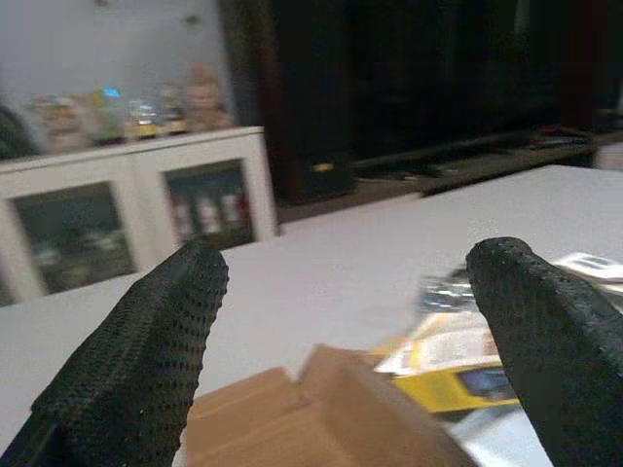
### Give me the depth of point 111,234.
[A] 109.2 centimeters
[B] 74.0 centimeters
[A]

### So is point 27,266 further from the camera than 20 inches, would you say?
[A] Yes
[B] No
[A]

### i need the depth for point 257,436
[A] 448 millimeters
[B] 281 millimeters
[B]

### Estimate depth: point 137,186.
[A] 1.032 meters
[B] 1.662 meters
[A]

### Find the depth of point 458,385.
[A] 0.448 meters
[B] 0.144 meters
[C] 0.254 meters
[C]

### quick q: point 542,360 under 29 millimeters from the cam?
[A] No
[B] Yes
[A]

